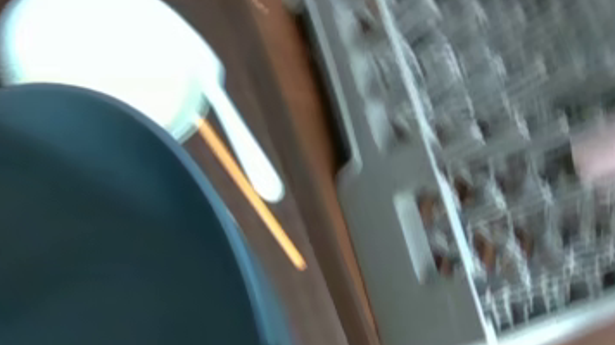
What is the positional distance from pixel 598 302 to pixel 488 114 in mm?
198

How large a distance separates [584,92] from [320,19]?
34.4 cm

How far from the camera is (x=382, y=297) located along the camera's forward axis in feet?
1.336

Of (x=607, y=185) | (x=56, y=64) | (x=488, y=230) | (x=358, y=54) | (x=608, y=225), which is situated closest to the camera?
(x=56, y=64)

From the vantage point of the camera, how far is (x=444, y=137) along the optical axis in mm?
517

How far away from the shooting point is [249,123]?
422 mm

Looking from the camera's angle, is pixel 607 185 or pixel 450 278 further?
pixel 607 185

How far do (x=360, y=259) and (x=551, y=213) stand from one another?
8.34 inches

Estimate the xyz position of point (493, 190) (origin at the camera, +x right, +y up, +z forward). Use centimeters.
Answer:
(16.5, -1.7, 50.7)

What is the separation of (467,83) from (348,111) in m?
0.177

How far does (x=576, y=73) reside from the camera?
0.630 meters

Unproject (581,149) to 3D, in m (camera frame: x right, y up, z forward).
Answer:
(0.254, 0.021, 0.531)

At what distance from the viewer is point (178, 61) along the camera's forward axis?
1.205 ft

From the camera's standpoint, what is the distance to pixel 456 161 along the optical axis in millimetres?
510

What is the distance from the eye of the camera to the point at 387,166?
39.7cm

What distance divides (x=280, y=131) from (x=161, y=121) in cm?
9.6

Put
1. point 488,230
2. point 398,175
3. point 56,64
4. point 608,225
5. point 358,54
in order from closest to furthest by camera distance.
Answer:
1. point 56,64
2. point 398,175
3. point 358,54
4. point 488,230
5. point 608,225

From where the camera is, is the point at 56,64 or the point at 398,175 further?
the point at 398,175

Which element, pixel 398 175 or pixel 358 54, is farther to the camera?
pixel 358 54

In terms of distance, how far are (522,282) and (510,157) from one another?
0.390ft

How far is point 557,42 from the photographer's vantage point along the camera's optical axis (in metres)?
0.631

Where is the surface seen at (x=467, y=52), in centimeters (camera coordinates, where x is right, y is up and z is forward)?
(15.5, 11.6, 55.9)

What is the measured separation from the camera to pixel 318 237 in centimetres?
41.4
